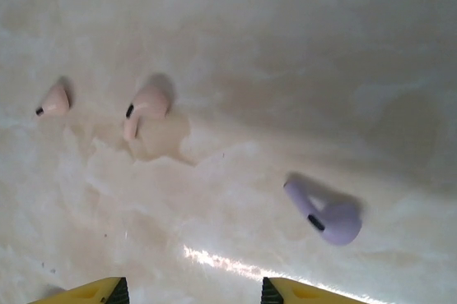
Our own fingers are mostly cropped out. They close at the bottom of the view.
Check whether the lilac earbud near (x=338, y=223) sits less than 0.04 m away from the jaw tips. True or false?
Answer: false
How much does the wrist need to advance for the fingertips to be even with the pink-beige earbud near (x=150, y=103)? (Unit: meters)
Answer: 0.078 m
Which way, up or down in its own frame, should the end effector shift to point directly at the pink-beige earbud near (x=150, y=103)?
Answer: up
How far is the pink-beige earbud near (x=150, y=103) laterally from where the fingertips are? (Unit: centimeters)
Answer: left 2.0 cm
